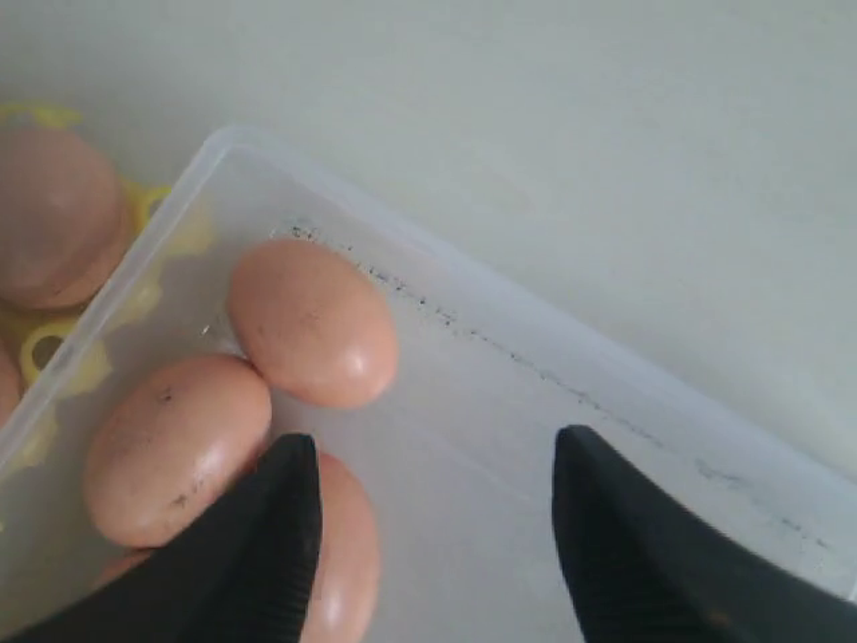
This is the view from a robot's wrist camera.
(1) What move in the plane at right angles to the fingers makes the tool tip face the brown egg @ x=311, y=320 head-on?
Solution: 3.3 cm left, 0.3 cm up
